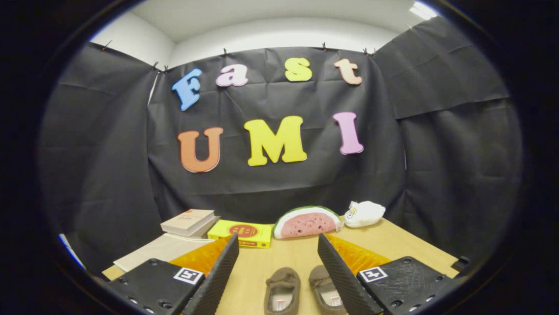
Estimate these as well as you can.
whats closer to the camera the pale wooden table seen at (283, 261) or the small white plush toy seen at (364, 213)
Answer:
The pale wooden table sits closer.
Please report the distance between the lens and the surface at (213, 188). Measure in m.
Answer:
0.950 m from the camera.
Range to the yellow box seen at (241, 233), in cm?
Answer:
That's 59.8 cm.
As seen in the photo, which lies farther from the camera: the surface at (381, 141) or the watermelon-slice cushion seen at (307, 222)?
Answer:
Farther: the surface at (381, 141)
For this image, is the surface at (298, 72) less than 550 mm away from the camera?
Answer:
no
